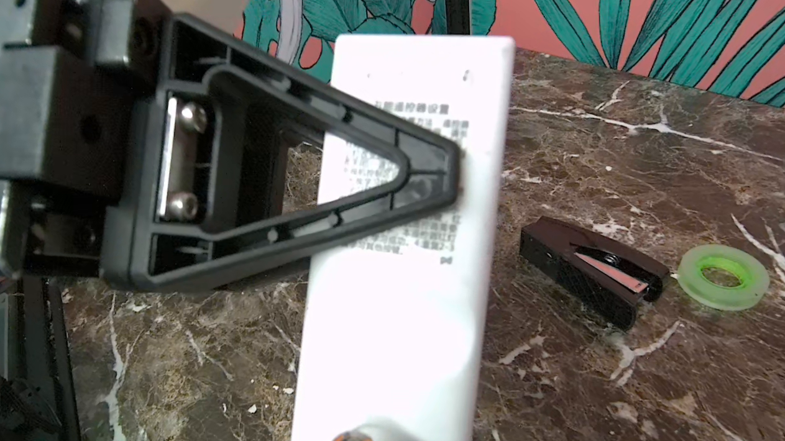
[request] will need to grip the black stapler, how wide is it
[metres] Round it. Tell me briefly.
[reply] 0.05 m, roughly.
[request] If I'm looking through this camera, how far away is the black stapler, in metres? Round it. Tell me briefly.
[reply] I'd say 0.32 m.
